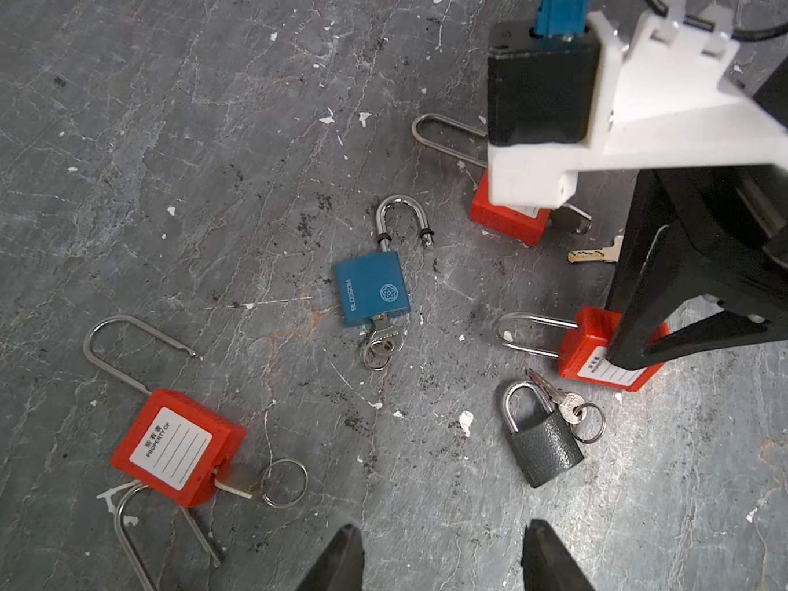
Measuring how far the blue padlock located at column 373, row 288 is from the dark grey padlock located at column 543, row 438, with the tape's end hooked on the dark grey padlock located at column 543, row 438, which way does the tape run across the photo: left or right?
left
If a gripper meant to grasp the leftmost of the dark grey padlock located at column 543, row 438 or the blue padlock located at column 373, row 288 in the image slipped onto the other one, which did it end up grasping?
the dark grey padlock
